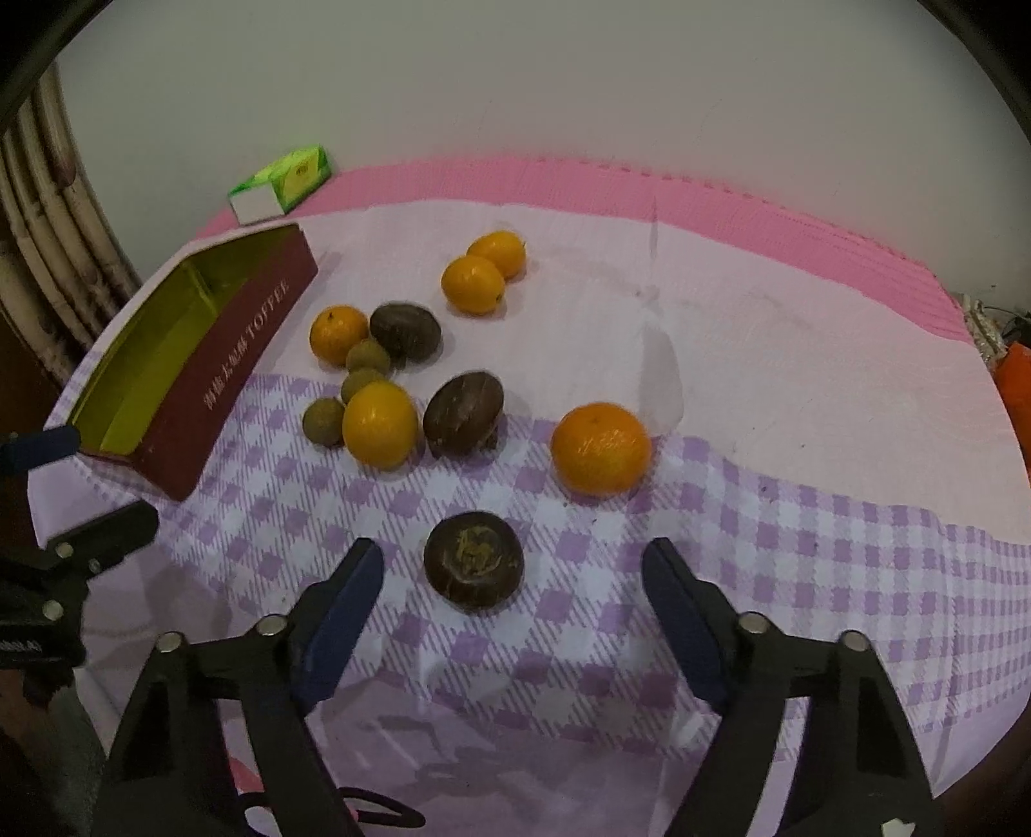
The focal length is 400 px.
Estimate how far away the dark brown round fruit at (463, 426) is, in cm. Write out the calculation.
Actual size ≈ 3.6 cm
Edges: (462, 374), (464, 455)
Size in the image = √((464 − 462)² + (455 − 374)²) = 81 px
Depth = focal length × actual size ÷ size in the image = 400 × 3.6 ÷ 81 = 17.8 cm
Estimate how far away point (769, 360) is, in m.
0.210
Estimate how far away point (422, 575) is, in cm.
15.6
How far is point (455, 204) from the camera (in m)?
0.343
